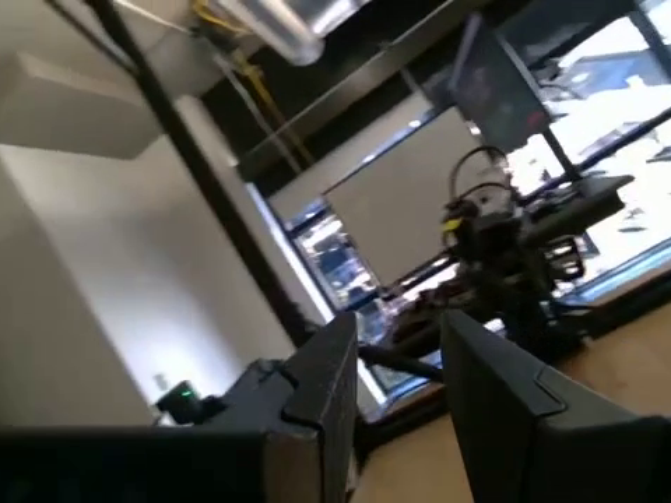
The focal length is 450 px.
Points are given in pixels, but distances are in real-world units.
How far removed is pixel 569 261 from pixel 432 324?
0.607 metres

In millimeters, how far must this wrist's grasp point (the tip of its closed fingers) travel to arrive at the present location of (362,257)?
3479

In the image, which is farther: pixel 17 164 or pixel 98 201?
pixel 98 201

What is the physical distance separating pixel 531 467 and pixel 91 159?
4.344 m

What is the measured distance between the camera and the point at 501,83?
111.1 centimetres

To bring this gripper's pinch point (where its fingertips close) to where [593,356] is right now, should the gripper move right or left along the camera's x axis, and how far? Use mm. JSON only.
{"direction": "right", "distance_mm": 357}

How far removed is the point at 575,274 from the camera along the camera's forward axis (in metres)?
0.564

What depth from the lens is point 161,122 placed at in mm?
844

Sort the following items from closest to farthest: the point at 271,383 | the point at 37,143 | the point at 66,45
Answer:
the point at 271,383
the point at 66,45
the point at 37,143

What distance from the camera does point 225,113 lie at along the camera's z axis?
4.238 meters

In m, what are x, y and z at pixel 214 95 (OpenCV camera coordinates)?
(-1.113, -1.442, 4.242)

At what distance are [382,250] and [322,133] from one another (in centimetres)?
123.4

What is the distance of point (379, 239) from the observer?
3517 mm

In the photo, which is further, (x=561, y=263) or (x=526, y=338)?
(x=526, y=338)

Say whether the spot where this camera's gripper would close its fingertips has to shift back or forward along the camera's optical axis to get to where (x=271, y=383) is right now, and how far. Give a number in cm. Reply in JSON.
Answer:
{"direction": "back", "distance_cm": 4.0}

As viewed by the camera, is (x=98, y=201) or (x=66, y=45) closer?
(x=66, y=45)

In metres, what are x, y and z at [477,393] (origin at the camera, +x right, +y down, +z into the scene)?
(0.025, 0.025, 0.079)

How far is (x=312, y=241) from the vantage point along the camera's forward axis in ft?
13.517

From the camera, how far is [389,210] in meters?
3.472

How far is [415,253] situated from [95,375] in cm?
235.9

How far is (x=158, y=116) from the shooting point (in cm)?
84.3

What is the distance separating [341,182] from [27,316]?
7.853 feet

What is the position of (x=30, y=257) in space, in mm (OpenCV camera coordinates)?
(-2037, 43, 3103)

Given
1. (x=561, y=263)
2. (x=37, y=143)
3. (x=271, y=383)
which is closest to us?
(x=271, y=383)

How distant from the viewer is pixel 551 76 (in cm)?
348.2

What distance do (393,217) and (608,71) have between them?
199.1 cm

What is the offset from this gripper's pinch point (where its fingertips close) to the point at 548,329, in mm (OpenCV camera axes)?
(323, 105, 592)
